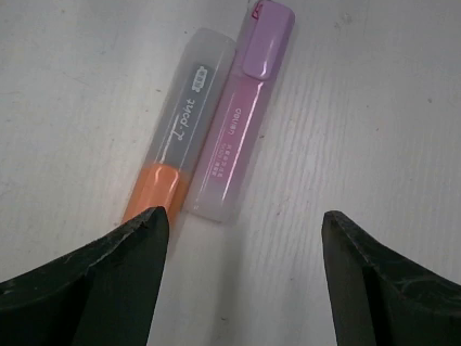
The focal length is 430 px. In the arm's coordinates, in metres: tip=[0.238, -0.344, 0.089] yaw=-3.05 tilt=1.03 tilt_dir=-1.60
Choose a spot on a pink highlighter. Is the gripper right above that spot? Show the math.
Pink highlighter: pixel (221, 168)
Where the gripper would land: (223, 222)
Gap right in the image ≈ -0.003 m
Gap up in the image ≈ 0.027 m
Image right, in the arm's axes = (cos(yaw), sin(yaw)) = (cos(-3.05), sin(-3.05)) = (-0.996, -0.091)
Image up, in the arm's axes = (-sin(yaw), cos(yaw)) = (0.091, -0.996)
Move = gap right × image right + gap up × image up = -0.003 × (-0.996, -0.091) + 0.027 × (0.091, -0.996) = (0.005, -0.027) m
Target = tip + move = (0.238, -0.344) + (0.005, -0.027) = (0.243, -0.371) m
Distance to move = √(0.005² + (-0.027)²) = 0.027 m
Lined up (within 0.02 m)? 0.027 ≥ 0.02, so no
